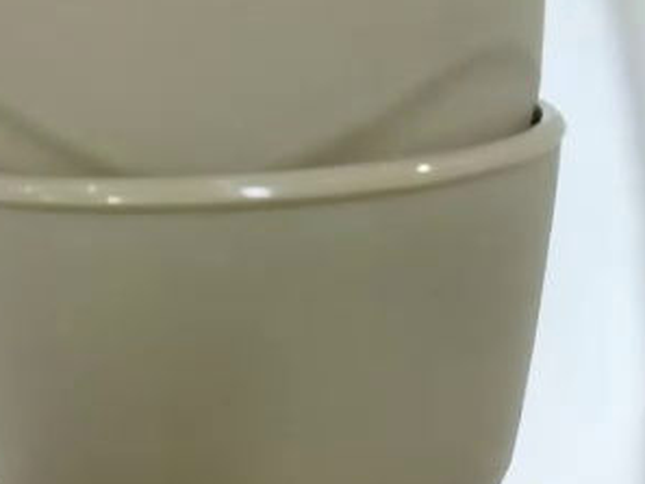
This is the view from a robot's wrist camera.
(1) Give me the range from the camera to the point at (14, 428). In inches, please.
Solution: approx. 3 inches
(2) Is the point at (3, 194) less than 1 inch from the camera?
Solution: no
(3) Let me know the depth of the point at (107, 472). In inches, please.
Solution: approx. 3 inches
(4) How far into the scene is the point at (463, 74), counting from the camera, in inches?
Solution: approx. 3 inches
